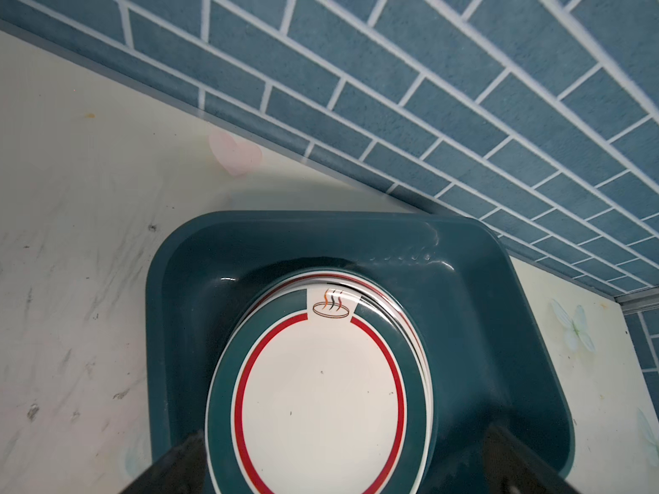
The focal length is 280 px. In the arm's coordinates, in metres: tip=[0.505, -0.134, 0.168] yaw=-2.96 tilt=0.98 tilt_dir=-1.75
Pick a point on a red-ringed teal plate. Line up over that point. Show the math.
Red-ringed teal plate: at (322, 395)
Spot straight below the gripper: (251, 428)
Offset right in the picture ≈ 0.057 m
Offset up in the picture ≈ 0.021 m
Picture right, in the arm's axes = (cos(yaw), sin(yaw)) = (cos(-2.96), sin(-2.96)) = (-0.984, -0.181)
Picture up, in the arm's axes = (-sin(yaw), cos(yaw)) = (0.181, -0.984)
Move = offset right × picture right + offset up × picture up = 0.057 × (-0.984, -0.181) + 0.021 × (0.181, -0.984) = (-0.052, -0.031) m
Goal = tip + move = (0.505, -0.134) + (-0.052, -0.031) = (0.453, -0.165) m
Distance to move = √((-0.052)² + (-0.031)²) = 0.061 m
Lined up already (within 0.02 m)? 0.061 ≥ 0.02, so no
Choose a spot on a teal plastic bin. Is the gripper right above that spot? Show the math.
Teal plastic bin: at (497, 334)
Spot straight below the gripper: (251, 428)
Offset right in the picture ≈ 0.273 m
Offset up in the picture ≈ 0.088 m
Picture right, in the arm's axes = (cos(yaw), sin(yaw)) = (cos(-2.96), sin(-2.96)) = (-0.984, -0.181)
Picture up, in the arm's axes = (-sin(yaw), cos(yaw)) = (0.181, -0.984)
Move = offset right × picture right + offset up × picture up = 0.273 × (-0.984, -0.181) + 0.088 × (0.181, -0.984) = (-0.253, -0.136) m
Goal = tip + move = (0.505, -0.134) + (-0.253, -0.136) = (0.252, -0.270) m
Distance to move = √((-0.253)² + (-0.136)²) = 0.287 m
Lined up (within 0.02 m)? 0.287 ≥ 0.02, so no
